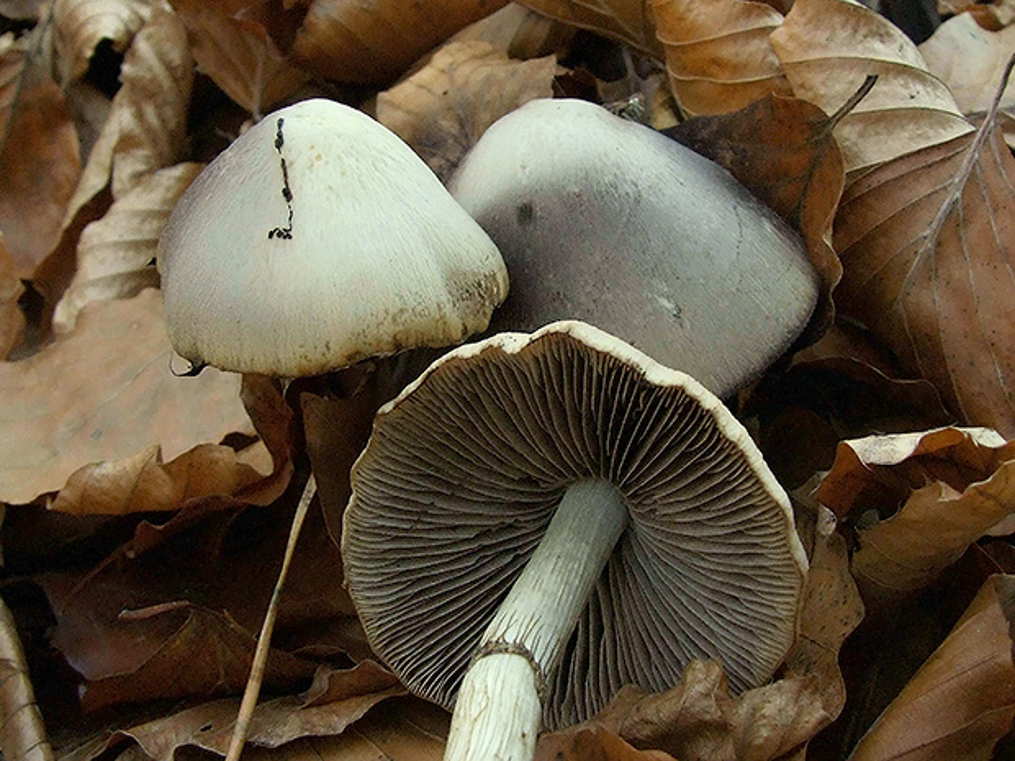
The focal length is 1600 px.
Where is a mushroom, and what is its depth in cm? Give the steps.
Location: (636, 243)
Edges: (472, 151), (799, 331)
Apparent size = √((799 - 472)² + (331 - 151)²) = 373 px
Real size ≈ 4.3 cm
Depth = focal length · real size / apparent size = 1600 · 4.3 / 373 = 18.4 cm
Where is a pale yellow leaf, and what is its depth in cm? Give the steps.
Location: (460, 100)
Edges: (392, 130), (552, 58)
Apparent size = √((552 - 392)² + (130 - 58)²) = 175 px
Real size ≈ 2.4 cm
Depth = focal length · real size / apparent size = 1600 · 2.4 / 175 = 21.9 cm
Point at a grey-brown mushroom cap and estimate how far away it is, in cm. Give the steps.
Location: (509, 488)
Edges: (352, 478), (804, 563)
Apparent size = √((804 - 352)² + (563 - 478)²) = 460 px
Real size ≈ 5.1 cm
Depth = focal length · real size / apparent size = 1600 · 5.1 / 460 = 17.7 cm
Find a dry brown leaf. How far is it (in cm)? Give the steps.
Location: (783, 172)
Edges: (742, 108), (832, 316)
Apparent size = √((832 - 742)² + (316 - 108)²) = 227 px
Real size ≈ 2.8 cm
Depth = focal length · real size / apparent size = 1600 · 2.8 / 227 = 19.7 cm
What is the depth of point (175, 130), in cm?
25.2
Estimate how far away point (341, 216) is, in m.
0.17
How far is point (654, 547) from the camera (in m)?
0.18
